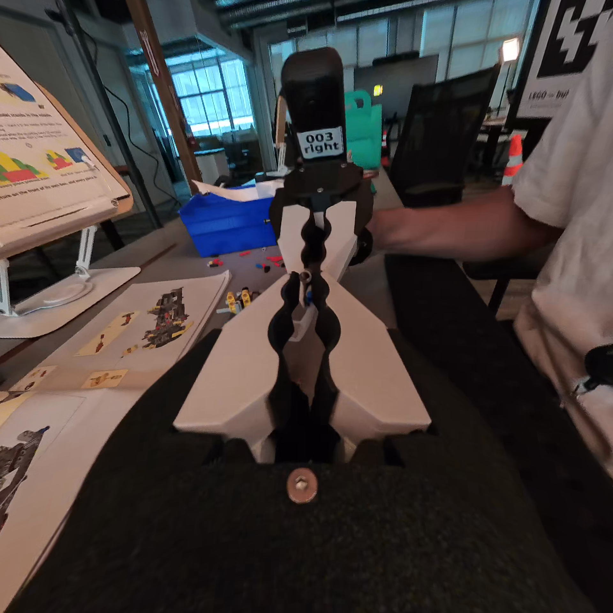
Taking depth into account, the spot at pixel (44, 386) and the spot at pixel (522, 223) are 0.594 m apart.
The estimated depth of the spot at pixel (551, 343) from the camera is 0.268 m.
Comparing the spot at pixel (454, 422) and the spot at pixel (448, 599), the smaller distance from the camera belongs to the spot at pixel (448, 599).
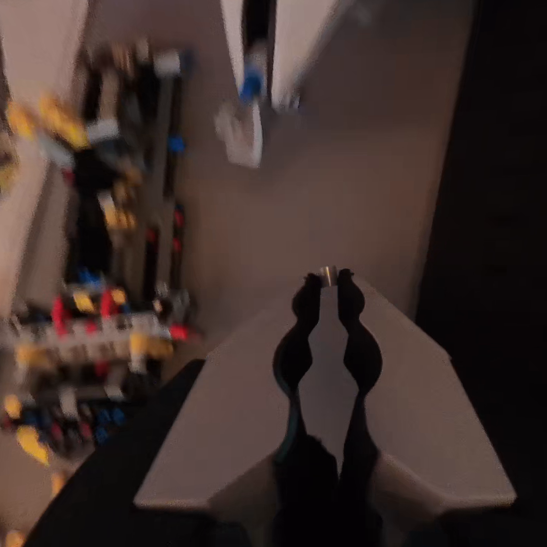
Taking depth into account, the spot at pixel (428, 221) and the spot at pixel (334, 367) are 0.082 m apart.
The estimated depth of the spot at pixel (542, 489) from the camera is 0.055 m.
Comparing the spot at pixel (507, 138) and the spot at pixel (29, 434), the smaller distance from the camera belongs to the spot at pixel (507, 138).
